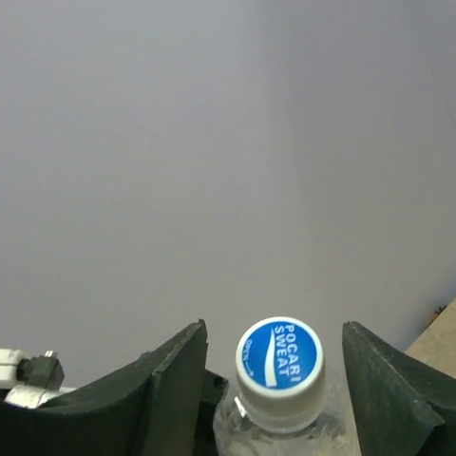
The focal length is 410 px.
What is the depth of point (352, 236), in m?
0.71
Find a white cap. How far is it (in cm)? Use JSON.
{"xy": [280, 351], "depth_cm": 13.3}
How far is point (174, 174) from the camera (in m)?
0.57
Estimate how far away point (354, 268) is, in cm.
72.3
